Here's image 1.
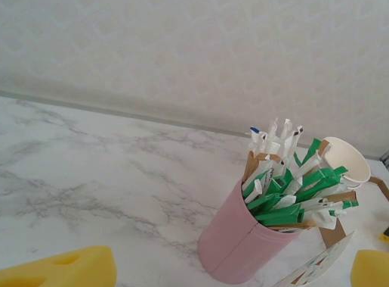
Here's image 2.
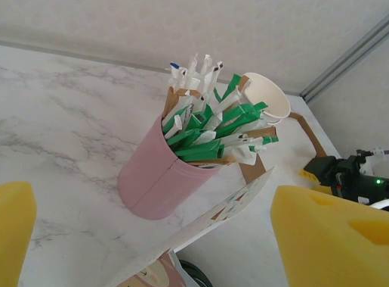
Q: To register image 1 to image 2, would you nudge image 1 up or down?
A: up
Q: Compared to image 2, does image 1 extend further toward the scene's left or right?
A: left
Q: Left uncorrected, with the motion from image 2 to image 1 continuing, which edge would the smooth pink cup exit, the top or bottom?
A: bottom
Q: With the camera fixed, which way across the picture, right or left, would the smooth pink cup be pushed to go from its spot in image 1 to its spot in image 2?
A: left
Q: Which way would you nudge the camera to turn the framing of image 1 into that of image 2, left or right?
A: right
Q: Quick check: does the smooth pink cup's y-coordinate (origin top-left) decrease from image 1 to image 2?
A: yes
